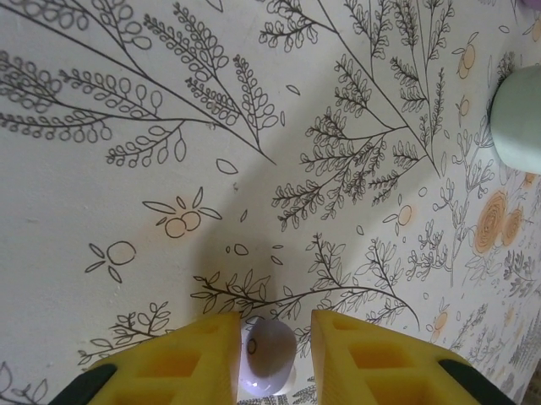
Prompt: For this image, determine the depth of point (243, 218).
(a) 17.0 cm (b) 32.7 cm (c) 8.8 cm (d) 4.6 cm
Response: (c)

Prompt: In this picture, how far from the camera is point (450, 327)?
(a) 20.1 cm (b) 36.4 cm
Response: (a)

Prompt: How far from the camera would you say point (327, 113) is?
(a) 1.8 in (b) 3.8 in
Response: (b)

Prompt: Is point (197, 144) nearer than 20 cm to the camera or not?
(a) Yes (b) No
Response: (a)

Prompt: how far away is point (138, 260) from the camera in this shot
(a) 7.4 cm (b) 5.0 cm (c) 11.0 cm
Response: (a)

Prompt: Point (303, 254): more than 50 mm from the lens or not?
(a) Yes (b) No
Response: (a)

